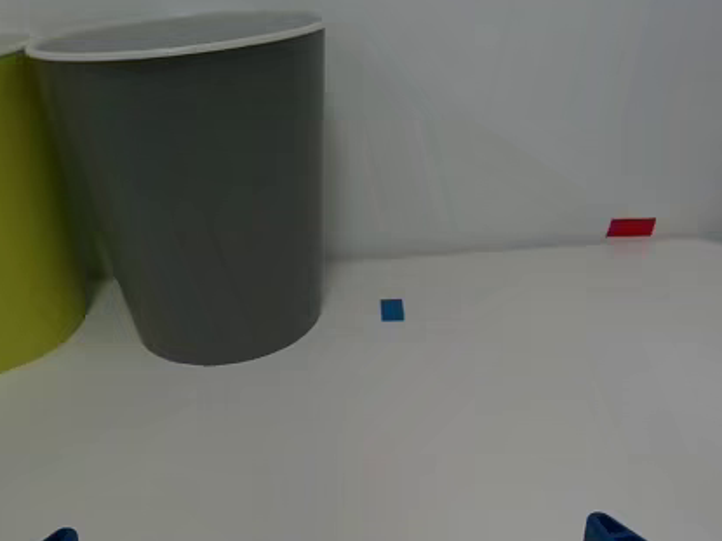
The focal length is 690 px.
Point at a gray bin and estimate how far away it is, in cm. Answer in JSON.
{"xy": [199, 197], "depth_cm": 45.9}
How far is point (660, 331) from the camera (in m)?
0.50
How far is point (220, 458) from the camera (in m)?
0.44
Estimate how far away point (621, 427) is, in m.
0.41
